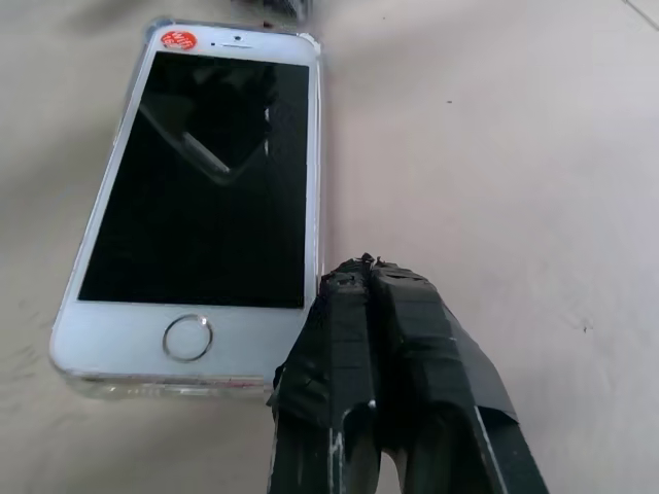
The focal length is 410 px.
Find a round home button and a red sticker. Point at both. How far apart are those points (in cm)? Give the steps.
Round home button: at (188, 334), depth ≈ 9.5 cm
Red sticker: at (183, 40), depth ≈ 13.9 cm
Offset across the image ≈ 9.4 cm
Depth offset = 13.9 − 9.5 = 4.4 cm
Straight-line distance = √(offset across the image² + depth offset²) = √(9.4² + 4.4²) = 10.4 cm
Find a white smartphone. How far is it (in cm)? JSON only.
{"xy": [193, 283], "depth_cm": 10.0}
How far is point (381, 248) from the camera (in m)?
0.122
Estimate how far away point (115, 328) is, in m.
0.094
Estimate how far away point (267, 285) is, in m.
0.101
